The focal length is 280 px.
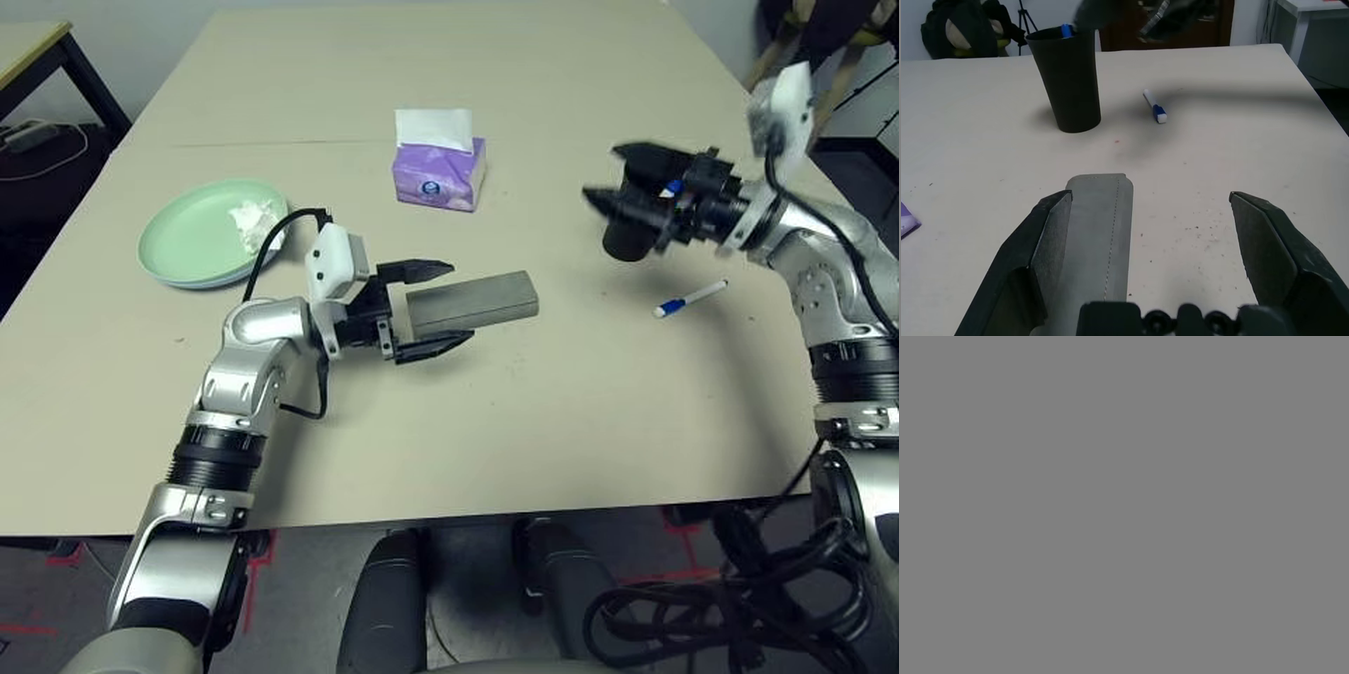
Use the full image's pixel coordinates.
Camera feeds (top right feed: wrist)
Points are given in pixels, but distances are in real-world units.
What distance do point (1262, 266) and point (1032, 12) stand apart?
2.30m

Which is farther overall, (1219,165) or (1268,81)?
(1268,81)

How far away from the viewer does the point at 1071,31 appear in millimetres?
348

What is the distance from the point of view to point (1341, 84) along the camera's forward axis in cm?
166.3

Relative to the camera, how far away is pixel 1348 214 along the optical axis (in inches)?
8.60

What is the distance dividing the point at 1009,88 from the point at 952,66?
1.098 ft

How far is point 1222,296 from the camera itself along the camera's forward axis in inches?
6.85

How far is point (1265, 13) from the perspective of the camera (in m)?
1.69

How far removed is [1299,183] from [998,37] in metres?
1.68

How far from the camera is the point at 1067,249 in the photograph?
7.38 inches

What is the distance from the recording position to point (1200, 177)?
272 millimetres

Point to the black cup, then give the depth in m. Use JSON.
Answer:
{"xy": [1067, 77], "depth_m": 0.327}

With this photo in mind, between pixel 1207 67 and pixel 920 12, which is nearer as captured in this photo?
pixel 1207 67

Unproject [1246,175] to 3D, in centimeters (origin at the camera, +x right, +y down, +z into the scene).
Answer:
(11.7, 0.8, 26.7)

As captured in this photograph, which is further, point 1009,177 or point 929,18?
point 929,18

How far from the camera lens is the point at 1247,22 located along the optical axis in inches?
68.24

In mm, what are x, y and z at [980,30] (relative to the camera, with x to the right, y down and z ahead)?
(-721, -689, 1379)
